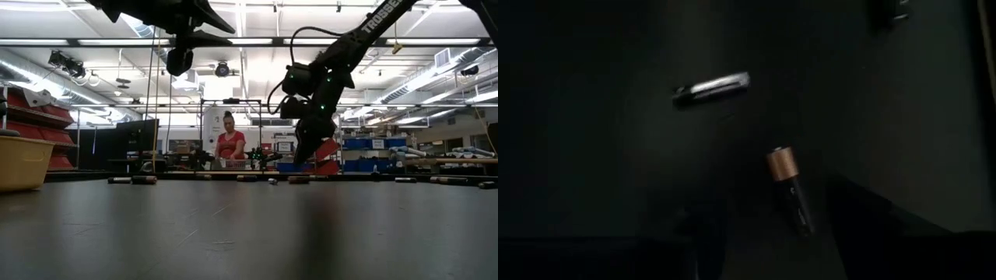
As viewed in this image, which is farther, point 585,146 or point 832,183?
point 585,146

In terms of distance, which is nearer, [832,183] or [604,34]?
[832,183]

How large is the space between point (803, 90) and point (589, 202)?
5.38 inches

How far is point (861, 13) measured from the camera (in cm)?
15.9

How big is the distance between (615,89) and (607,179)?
1.99 inches

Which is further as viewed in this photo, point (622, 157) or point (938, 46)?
point (938, 46)

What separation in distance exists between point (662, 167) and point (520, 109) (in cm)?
8.4

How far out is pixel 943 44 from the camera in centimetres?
16.1

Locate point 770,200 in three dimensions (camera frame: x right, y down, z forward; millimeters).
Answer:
(12, 34, 145)

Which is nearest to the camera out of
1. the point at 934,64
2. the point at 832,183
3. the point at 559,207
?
the point at 832,183

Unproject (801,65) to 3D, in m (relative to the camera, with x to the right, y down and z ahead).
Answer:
(0.032, -0.046, 0.153)

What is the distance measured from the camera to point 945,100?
0.519ft

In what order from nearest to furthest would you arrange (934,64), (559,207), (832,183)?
(832,183), (559,207), (934,64)

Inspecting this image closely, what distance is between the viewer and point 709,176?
0.471 ft

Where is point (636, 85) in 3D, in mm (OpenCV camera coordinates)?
(-64, -32, 144)

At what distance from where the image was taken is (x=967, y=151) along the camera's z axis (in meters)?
0.157

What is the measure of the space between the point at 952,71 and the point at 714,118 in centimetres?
15.4

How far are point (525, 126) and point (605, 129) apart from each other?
0.043 metres

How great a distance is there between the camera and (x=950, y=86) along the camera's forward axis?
6.27 inches

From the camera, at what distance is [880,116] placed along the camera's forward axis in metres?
0.154

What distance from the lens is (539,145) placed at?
0.452ft

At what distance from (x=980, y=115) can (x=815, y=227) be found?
12.7 cm

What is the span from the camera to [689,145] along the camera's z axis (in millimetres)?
144
